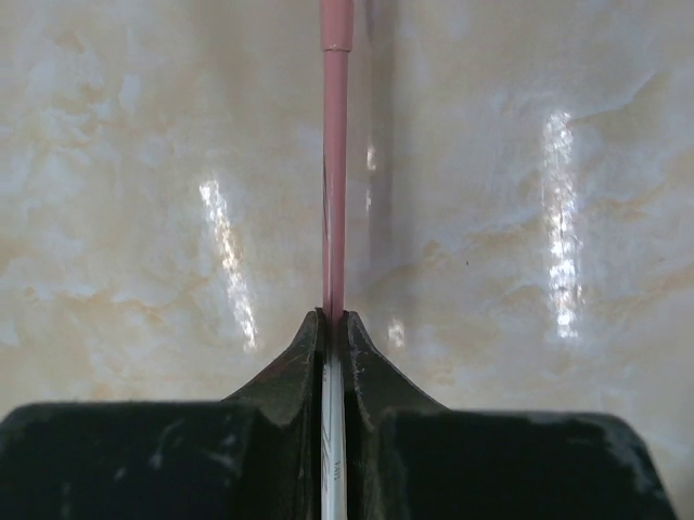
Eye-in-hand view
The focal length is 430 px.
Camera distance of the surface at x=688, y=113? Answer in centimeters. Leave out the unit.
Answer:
12.1
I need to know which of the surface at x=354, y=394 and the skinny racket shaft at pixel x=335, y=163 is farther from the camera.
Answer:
skinny racket shaft at pixel x=335, y=163
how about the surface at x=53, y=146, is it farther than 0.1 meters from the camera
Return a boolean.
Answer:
True
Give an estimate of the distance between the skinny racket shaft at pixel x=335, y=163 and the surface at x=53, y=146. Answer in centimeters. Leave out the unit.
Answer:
12.4
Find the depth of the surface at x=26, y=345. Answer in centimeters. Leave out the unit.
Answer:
20.8
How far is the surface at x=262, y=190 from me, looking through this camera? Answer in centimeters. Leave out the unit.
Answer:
15.6
